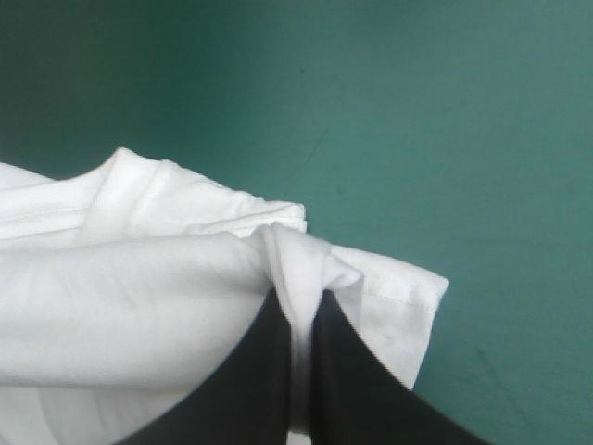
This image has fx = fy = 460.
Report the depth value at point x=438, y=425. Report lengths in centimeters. 6.5cm
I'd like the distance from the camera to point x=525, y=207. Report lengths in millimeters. 198mm
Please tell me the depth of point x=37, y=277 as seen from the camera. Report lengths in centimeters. 17.4cm
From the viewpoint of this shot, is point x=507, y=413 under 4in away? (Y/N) N
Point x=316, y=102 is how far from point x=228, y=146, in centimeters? 4.6cm
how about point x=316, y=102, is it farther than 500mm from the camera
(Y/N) N
